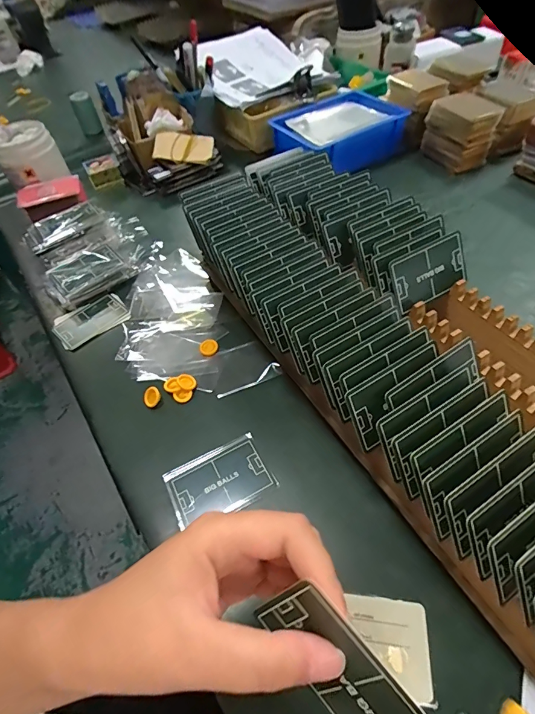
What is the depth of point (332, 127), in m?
0.641
